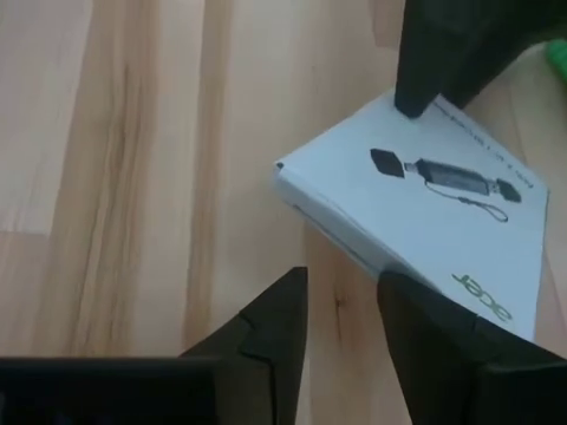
> Find the depth of the spot at pixel (19, 327). Round it.
12 cm
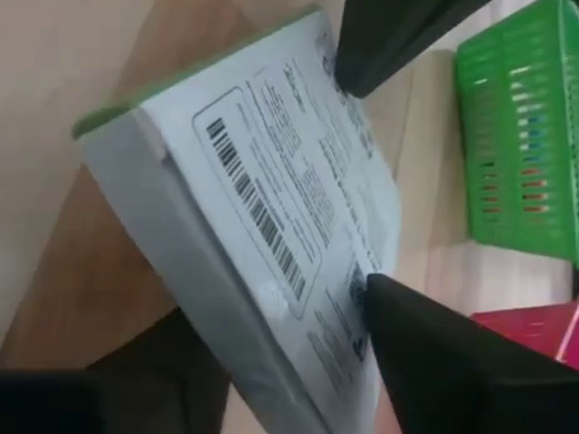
> Find the depth of the spot at pixel (351, 369). Round it.
9 cm
